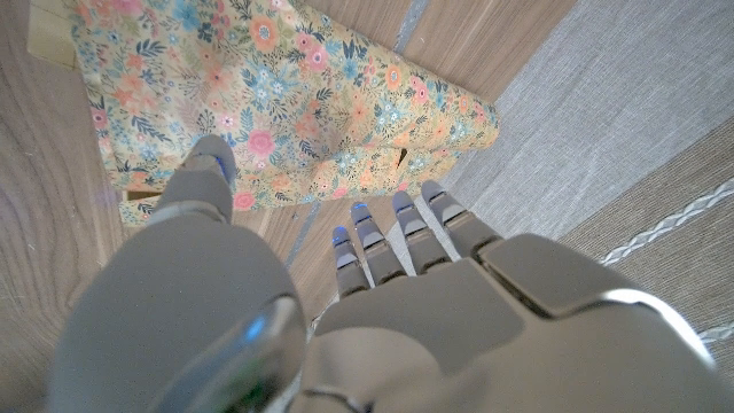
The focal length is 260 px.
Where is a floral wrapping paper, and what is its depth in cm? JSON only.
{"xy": [342, 124], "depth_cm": 24.4}
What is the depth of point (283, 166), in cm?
24.7
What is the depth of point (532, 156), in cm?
40.7
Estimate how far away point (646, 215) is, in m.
0.316
